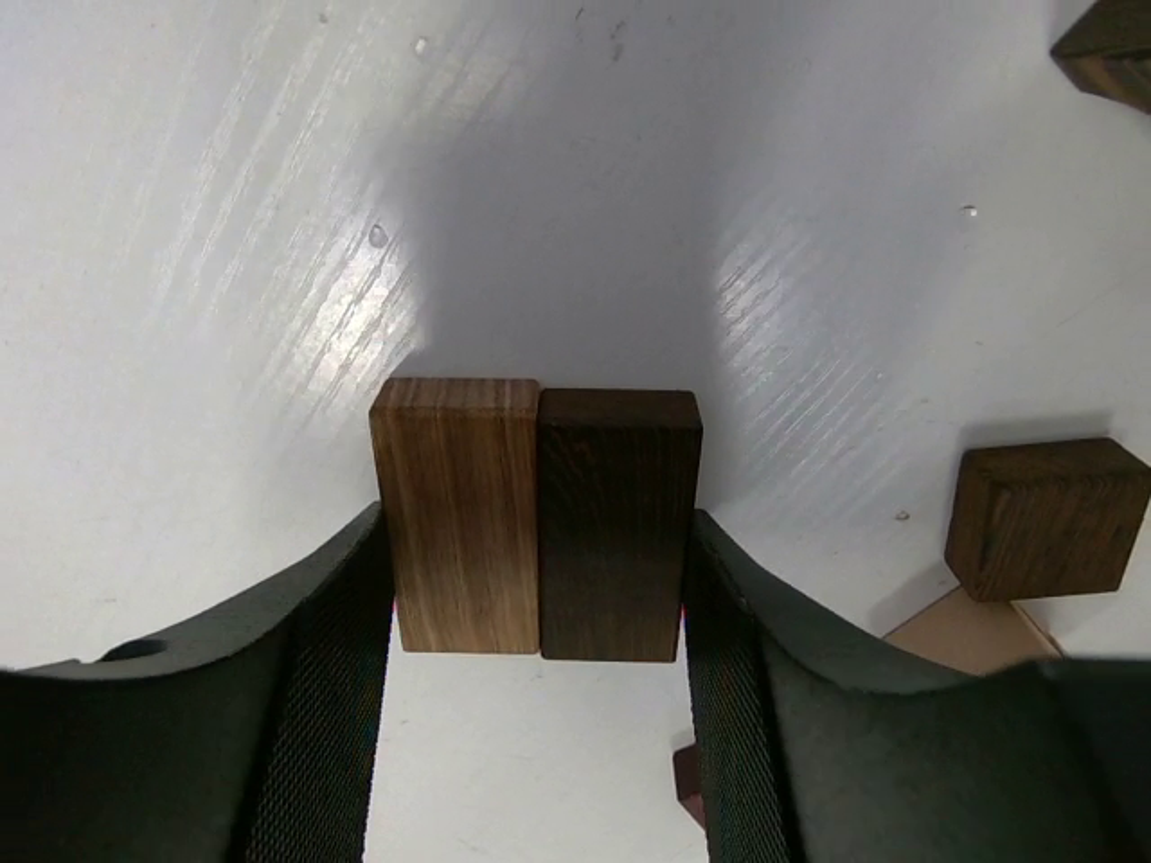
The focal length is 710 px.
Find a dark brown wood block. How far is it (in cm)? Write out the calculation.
Position in the image: (617, 448)
Edge pixels: (540, 525), (689, 525)
Size in the image = 689 - 540 = 149 px
Physical size: about 2.8 cm
Distance from the camera = focal length * physical size / size in the image = 710 * 2.8 / 149 = 13.3 cm
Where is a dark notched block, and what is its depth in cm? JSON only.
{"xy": [1105, 53], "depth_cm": 9.7}
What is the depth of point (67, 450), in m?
0.144
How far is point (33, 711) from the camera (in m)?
0.046
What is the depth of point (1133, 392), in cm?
13.5
